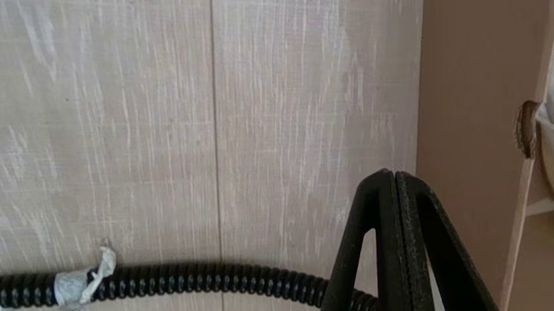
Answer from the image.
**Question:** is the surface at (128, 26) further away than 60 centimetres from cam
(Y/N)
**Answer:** N.

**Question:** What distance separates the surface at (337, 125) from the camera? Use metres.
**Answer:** Approx. 0.326 metres.

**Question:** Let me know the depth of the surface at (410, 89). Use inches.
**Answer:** Approx. 12.8 inches.

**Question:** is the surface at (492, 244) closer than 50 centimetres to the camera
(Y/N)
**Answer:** Y.

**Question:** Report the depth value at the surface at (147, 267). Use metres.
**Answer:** Approx. 0.333 metres.

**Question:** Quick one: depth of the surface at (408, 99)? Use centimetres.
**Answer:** Approx. 32.9 centimetres.

